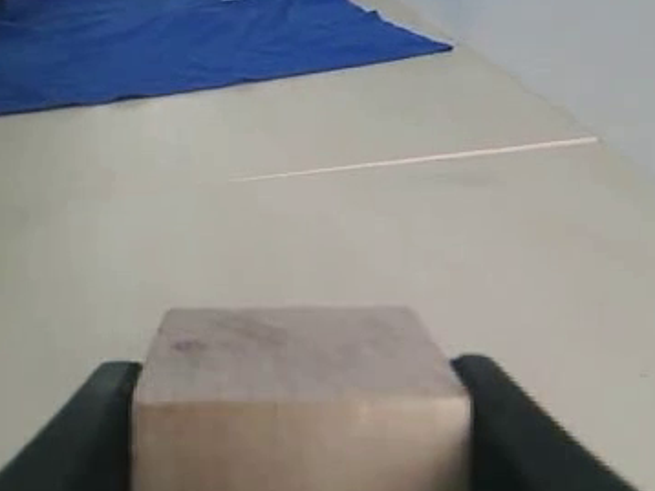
The depth of the blue cloth at (169,32) is 1174 millimetres.
Between the spot at (81,420) and the spot at (472,4), the one lying at greater depth is the spot at (472,4).
The spot at (224,138) lies at a distance from the blue cloth at (169,32) of about 396 millimetres.
Looking through the camera, the spot at (224,138) is about 840 millimetres away.
The spot at (352,490) lies at roughly 86 millimetres from the camera.
The spot at (110,182) sits deeper in the scene than the spot at (269,468), by 673 millimetres.
The camera sees the spot at (258,198) at a depth of 715 millimetres.
